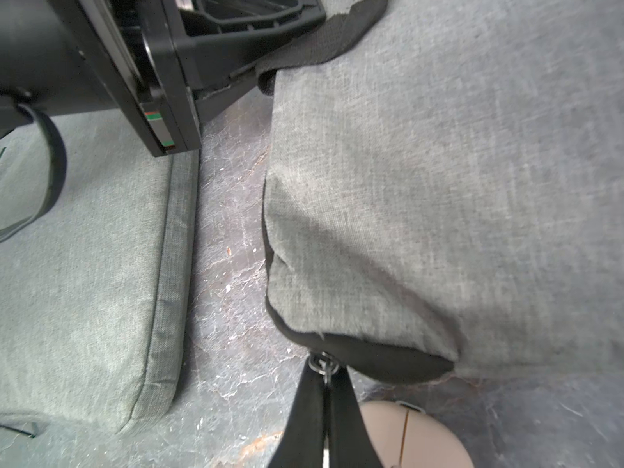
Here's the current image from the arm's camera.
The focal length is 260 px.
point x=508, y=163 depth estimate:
7 centimetres.
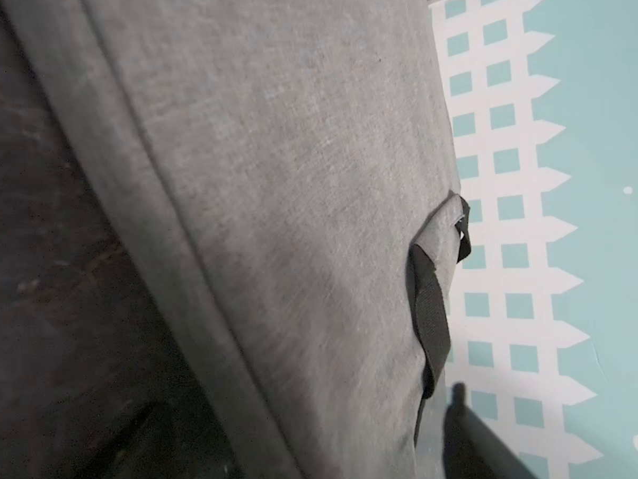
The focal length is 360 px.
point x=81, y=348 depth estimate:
8 centimetres.
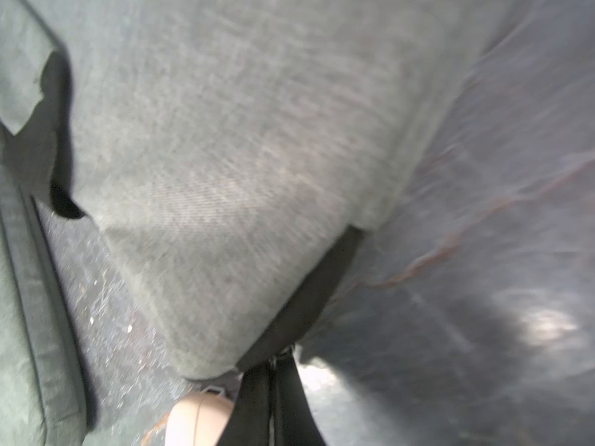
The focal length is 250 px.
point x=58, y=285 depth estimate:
20 centimetres.
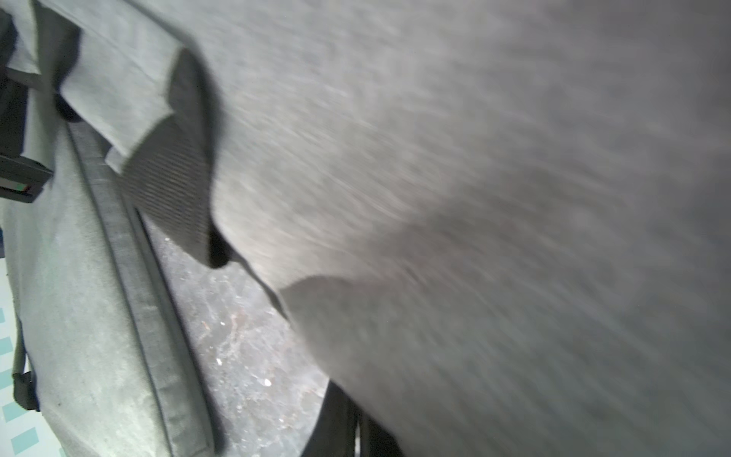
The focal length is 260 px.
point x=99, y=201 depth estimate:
20 centimetres.
